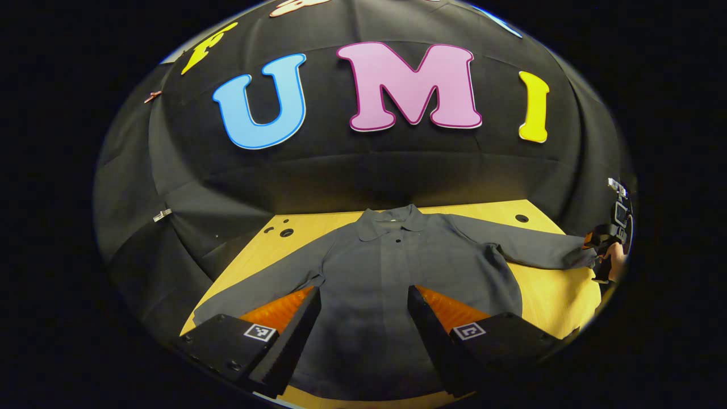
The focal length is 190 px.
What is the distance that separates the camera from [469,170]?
1.600 feet

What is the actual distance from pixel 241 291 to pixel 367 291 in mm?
329

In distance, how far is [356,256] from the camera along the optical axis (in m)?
0.46

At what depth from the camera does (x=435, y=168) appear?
498 millimetres

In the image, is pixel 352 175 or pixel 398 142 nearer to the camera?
pixel 398 142

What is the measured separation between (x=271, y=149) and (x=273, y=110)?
13.9cm

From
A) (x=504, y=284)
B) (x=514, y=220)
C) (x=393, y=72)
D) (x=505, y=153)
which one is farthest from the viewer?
(x=514, y=220)

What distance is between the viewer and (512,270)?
29.9cm

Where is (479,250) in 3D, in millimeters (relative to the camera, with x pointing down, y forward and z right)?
(124, 387, 300)

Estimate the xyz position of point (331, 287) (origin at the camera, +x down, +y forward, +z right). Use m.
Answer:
(0.200, 0.368, -0.070)

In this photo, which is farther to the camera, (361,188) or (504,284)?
(361,188)

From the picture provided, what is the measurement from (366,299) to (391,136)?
43.9cm

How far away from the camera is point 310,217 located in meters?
0.70

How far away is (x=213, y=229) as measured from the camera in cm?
62.0

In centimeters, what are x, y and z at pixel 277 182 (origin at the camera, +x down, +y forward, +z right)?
(-10.1, 57.7, -29.6)

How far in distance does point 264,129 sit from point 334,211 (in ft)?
1.34

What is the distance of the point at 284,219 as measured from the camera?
2.365ft

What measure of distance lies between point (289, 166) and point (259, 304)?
0.45 m

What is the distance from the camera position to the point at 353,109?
39.2 cm

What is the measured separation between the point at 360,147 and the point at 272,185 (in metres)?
0.35

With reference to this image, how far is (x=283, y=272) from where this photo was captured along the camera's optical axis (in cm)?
41.1

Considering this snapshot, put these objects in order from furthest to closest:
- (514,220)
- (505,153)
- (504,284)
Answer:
(514,220) → (505,153) → (504,284)

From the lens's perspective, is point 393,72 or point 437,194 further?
point 437,194
